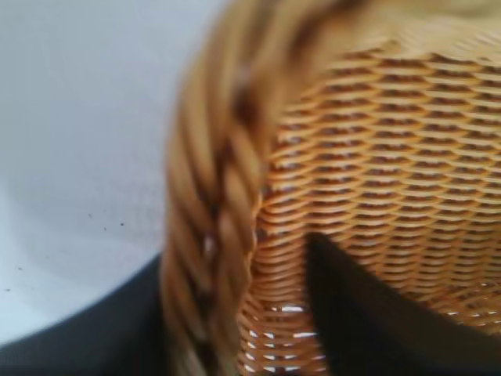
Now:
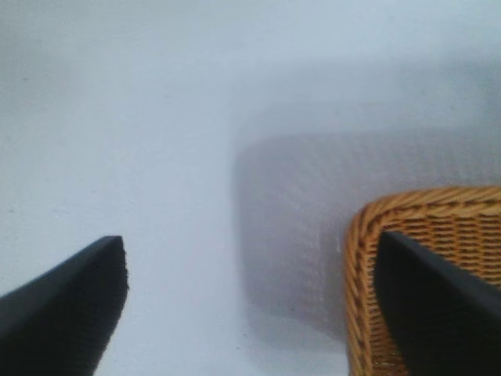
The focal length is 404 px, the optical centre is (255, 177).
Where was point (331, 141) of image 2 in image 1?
out of view
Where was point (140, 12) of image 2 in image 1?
out of view
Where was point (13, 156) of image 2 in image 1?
out of view
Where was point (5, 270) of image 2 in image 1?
out of view
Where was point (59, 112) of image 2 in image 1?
out of view
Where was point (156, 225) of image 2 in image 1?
out of view
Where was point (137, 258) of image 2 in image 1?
out of view
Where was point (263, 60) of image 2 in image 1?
out of view
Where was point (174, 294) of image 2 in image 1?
out of view
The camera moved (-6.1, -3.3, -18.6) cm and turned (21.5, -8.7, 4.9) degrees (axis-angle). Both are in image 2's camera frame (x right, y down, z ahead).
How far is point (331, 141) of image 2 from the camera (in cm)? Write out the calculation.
In image 1: out of view, so can't triangulate
Depth ≈ 32.0 cm
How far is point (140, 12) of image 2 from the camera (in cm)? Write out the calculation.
In image 1: out of view, so can't triangulate
Depth ≈ 29.4 cm
